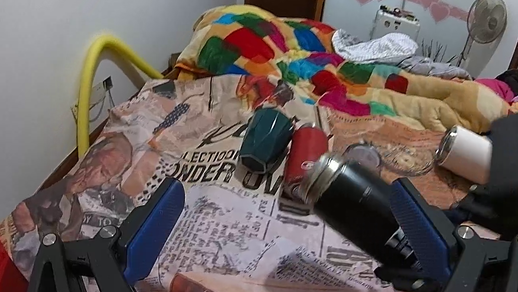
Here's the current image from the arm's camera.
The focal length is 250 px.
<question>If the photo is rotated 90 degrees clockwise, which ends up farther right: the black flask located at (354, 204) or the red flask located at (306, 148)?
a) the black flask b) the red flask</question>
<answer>b</answer>
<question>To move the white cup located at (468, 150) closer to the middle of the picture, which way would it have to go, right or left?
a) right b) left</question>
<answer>b</answer>
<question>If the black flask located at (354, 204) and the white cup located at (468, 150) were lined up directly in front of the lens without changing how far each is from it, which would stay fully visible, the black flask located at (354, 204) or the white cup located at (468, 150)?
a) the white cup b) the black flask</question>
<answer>b</answer>
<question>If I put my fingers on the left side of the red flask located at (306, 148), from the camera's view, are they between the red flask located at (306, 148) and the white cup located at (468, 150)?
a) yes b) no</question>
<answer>b</answer>
